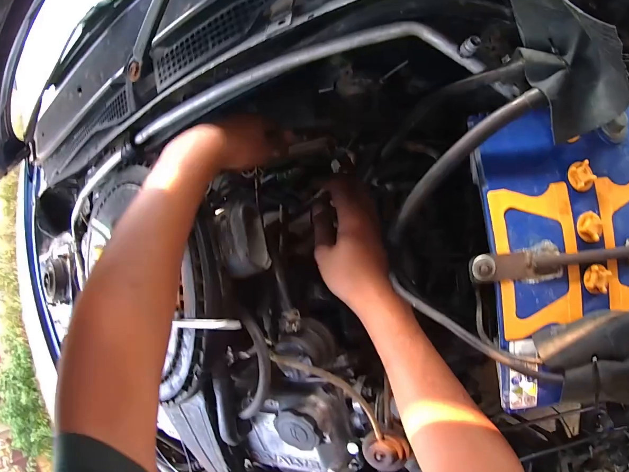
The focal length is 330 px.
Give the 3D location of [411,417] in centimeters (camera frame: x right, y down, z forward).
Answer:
(8.6, 16.9, 26.0)

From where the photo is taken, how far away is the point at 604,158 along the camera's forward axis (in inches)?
6.99

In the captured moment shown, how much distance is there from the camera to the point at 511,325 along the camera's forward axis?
0.209m

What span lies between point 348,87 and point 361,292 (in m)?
0.245

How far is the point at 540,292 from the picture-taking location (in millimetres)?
200

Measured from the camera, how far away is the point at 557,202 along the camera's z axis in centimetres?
19.7

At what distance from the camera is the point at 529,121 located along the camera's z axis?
0.209 m

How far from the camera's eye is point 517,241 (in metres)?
0.211

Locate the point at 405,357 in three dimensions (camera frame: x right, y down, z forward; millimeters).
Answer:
(82, 113, 279)

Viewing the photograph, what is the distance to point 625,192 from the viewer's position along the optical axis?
0.547ft

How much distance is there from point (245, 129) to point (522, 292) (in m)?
0.304

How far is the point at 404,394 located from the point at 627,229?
25.1 centimetres

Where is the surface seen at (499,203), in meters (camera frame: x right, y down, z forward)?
(0.139, -0.027, 0.218)

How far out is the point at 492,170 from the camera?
0.223 m

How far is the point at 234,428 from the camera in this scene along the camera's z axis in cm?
33.6

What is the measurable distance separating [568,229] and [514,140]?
0.271 feet

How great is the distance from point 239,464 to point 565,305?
1.475ft
